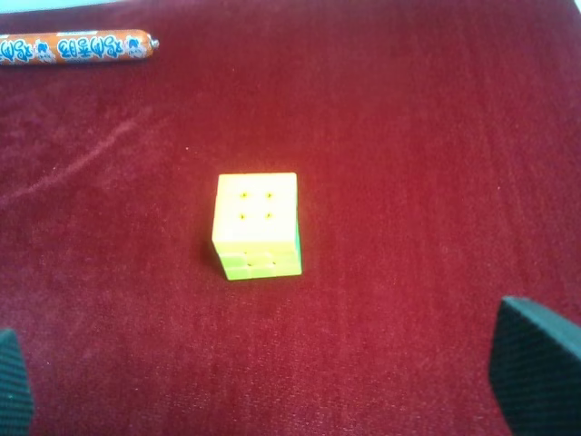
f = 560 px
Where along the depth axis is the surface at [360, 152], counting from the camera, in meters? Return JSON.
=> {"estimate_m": 0.472}
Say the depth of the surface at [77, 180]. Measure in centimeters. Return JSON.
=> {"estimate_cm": 47.2}
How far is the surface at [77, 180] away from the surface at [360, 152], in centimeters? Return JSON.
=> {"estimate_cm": 24.0}
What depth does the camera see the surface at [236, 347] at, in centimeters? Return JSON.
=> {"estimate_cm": 37.9}
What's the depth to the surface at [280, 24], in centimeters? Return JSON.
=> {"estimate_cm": 58.9}
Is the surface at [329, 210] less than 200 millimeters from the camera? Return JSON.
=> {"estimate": false}
